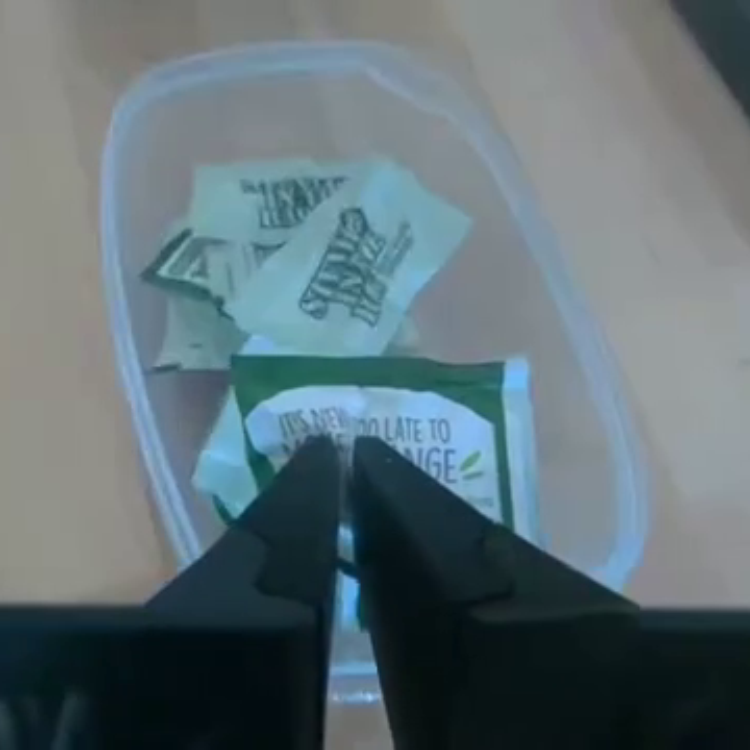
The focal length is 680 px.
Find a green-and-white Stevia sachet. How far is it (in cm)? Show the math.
Location: (326, 298)
Edges: (301, 225), (404, 317)
Apparent span = √((404 − 301)² + (317 − 225)²) = 138 px
Actual span ≈ 3.3 cm
Distance = focal length × actual span / apparent span = 680 × 3.3 / 138 = 16.3 cm
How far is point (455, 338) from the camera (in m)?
0.19
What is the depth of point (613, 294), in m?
0.21
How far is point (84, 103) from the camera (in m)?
0.22
